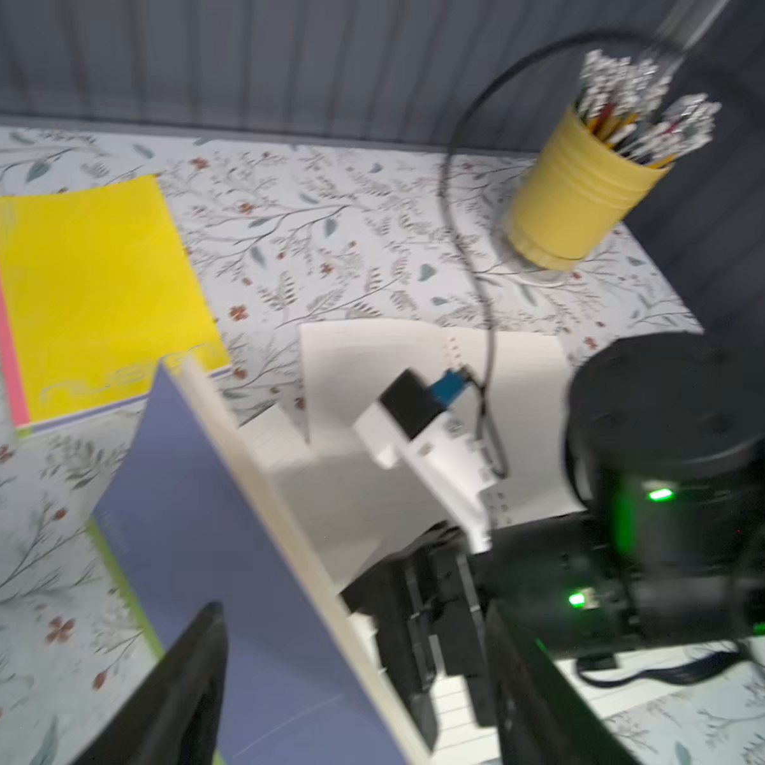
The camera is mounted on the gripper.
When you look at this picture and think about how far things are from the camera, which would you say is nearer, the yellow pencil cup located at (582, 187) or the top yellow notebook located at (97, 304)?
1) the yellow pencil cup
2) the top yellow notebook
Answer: 2) the top yellow notebook
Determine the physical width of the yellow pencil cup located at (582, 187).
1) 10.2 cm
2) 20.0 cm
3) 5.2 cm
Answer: 1) 10.2 cm
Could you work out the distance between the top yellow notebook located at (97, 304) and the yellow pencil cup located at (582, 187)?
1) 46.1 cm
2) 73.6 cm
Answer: 1) 46.1 cm
